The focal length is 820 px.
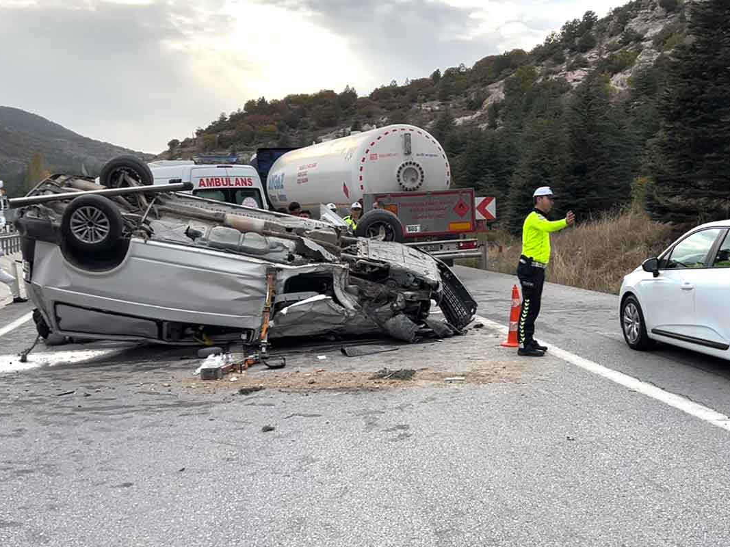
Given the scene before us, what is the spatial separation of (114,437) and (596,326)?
662 centimetres

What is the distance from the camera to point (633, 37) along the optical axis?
7676 cm

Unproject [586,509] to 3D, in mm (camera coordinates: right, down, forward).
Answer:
(1132, 1203, 4134)

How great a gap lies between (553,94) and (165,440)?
192 feet

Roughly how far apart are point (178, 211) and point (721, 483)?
678 centimetres

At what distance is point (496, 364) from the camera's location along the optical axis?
805 cm

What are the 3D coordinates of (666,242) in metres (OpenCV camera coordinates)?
(8.02, -0.83, 21.50)

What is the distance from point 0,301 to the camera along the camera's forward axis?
16.9m

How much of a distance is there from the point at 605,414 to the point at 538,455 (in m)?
1.18

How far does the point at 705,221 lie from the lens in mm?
20728

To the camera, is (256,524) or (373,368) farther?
(373,368)

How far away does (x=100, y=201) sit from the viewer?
8479 mm

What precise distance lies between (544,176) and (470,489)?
28.3m

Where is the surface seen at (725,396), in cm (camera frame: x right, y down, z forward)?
(287, 98, 640)

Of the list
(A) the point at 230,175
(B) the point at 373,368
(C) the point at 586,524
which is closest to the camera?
(C) the point at 586,524

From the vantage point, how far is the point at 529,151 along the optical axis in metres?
33.3

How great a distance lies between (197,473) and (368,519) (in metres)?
1.35

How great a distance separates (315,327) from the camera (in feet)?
29.9

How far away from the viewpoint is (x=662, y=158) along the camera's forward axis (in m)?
21.5

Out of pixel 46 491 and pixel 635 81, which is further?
pixel 635 81

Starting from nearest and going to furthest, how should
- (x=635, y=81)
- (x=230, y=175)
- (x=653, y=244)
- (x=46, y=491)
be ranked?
(x=46, y=491) → (x=230, y=175) → (x=653, y=244) → (x=635, y=81)

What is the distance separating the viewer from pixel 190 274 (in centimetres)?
861

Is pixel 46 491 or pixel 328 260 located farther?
pixel 328 260
